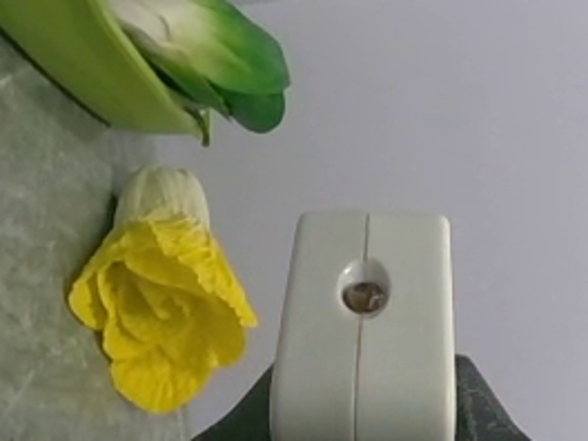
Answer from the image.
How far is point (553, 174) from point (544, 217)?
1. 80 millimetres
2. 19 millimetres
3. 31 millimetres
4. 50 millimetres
4.
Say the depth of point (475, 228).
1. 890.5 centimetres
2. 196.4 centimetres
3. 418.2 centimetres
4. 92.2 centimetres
4.
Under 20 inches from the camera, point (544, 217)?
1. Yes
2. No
2.
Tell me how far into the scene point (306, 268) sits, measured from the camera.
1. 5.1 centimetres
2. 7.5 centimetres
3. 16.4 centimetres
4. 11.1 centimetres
4.
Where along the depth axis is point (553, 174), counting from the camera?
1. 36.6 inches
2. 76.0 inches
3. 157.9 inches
1.
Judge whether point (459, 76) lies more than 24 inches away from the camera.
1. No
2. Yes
2.
